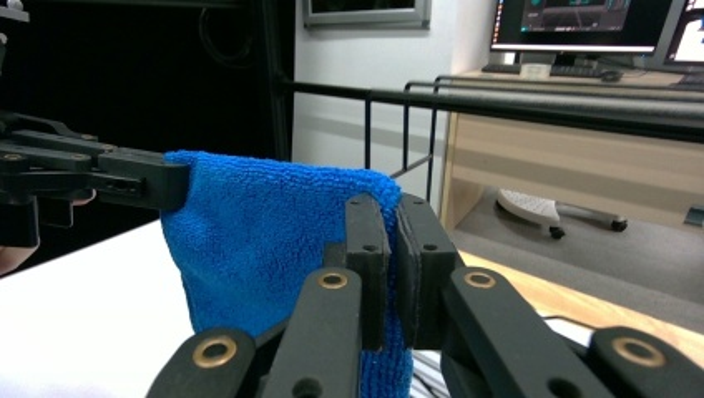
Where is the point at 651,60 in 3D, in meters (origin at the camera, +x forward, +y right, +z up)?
(1.334, 1.118, 0.515)

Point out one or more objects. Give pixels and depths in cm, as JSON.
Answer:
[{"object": "blue cloth", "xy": [266, 241], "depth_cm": 16.3}]

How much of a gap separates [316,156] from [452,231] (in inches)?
32.08

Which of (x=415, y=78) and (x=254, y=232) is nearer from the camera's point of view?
(x=254, y=232)

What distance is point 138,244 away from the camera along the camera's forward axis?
554mm

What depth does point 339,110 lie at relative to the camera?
1774 millimetres

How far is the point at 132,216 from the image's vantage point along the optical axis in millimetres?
1430

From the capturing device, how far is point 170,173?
0.18 meters

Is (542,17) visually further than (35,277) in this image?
Yes

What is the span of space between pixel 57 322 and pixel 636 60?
6.711 ft

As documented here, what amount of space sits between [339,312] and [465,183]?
179.2 cm

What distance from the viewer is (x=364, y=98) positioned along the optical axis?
1303mm

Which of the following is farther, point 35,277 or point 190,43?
point 190,43

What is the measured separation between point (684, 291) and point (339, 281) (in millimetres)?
1838

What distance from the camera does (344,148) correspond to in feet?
6.02

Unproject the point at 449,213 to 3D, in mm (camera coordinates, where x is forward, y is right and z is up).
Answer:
(1663, 450, -67)

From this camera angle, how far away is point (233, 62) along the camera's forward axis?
1.55 meters

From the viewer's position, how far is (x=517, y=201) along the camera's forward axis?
1.83 meters
